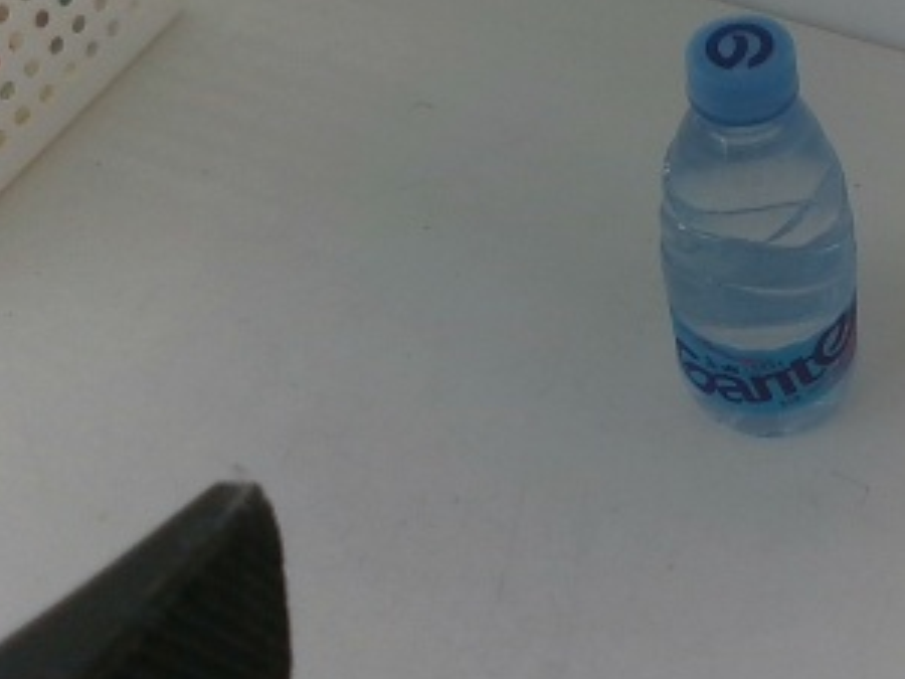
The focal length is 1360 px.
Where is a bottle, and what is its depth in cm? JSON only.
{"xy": [755, 215], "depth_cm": 39.5}
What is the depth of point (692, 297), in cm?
42.7
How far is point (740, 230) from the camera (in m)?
0.399
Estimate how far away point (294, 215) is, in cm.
57.9
